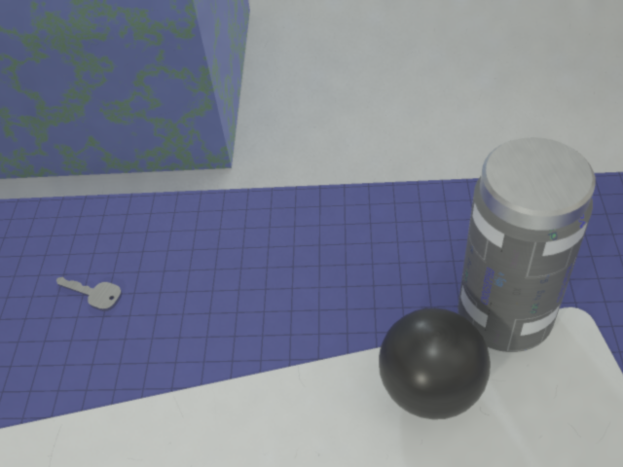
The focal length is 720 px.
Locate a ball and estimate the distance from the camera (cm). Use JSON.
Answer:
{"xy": [434, 363], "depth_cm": 40.7}

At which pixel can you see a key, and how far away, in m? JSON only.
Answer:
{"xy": [95, 294], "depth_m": 0.531}

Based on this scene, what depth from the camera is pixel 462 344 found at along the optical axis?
0.412 meters

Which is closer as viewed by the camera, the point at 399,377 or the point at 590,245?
the point at 399,377

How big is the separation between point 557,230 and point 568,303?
137 millimetres

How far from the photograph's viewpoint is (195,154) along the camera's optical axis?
1.484 m

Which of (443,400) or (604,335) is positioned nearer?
(443,400)

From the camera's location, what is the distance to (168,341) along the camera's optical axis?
50.5 cm

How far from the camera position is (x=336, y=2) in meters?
1.878

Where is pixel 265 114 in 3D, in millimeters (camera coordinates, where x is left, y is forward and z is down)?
(104, 1621, -268)

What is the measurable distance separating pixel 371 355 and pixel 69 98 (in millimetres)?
1077

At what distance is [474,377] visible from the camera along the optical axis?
1.350 ft

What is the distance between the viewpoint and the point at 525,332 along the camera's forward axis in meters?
0.452

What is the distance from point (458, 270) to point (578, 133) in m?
1.103

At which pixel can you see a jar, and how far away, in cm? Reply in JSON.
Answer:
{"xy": [524, 239], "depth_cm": 38.4}

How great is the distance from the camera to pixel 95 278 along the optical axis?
545mm

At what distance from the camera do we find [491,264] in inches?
16.26

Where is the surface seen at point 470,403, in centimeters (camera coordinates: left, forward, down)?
(-9.2, 41.9, 9.8)

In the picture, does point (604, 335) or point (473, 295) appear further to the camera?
point (604, 335)

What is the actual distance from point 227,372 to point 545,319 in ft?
0.684
